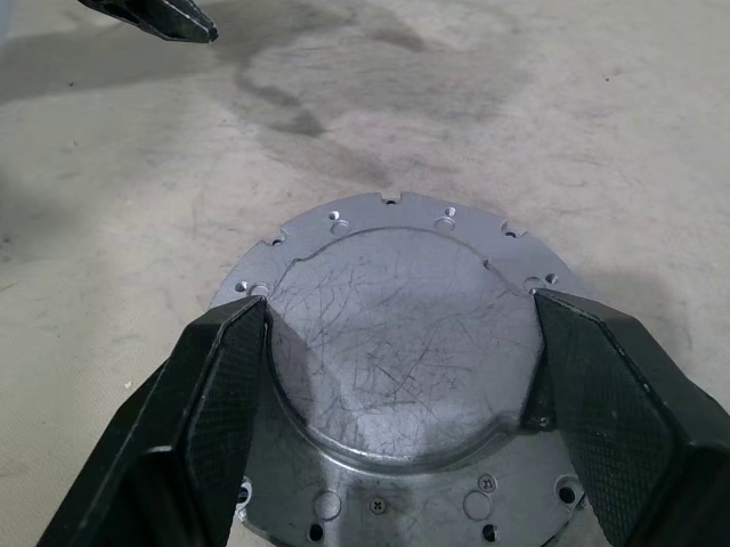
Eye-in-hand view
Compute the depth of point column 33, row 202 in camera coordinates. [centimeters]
Roughly 18cm.

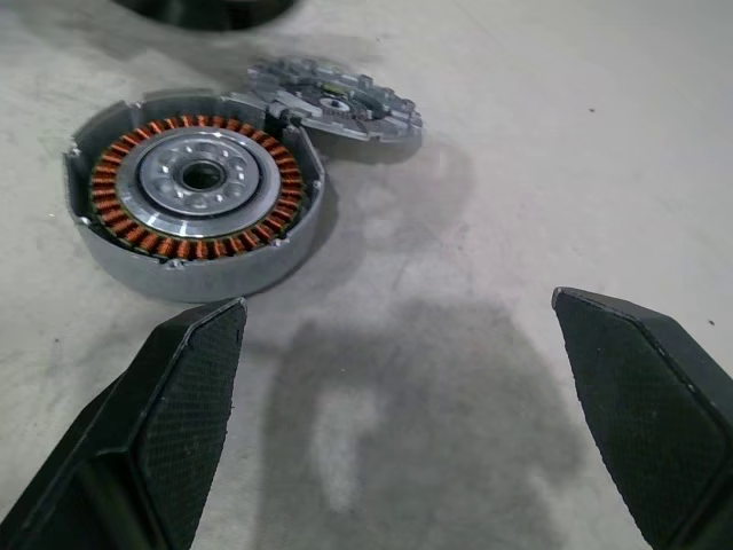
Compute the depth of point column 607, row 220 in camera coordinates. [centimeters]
Roughly 25cm.

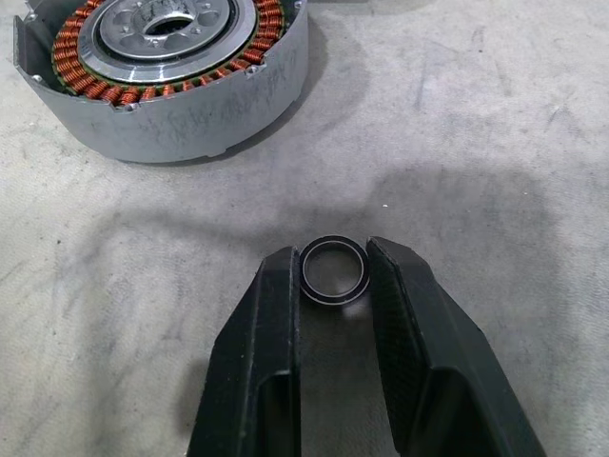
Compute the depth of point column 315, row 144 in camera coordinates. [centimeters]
Roughly 13cm.

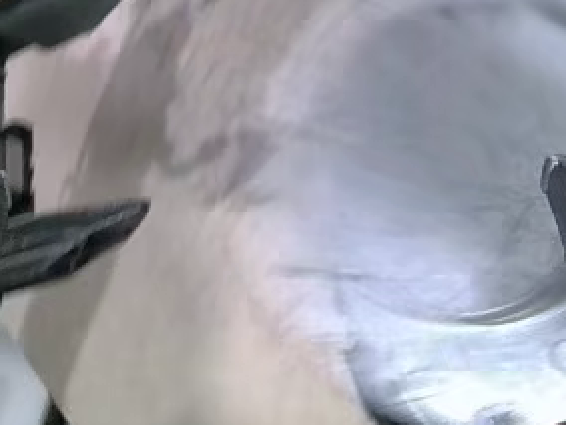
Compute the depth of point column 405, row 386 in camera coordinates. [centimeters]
Roughly 17cm.

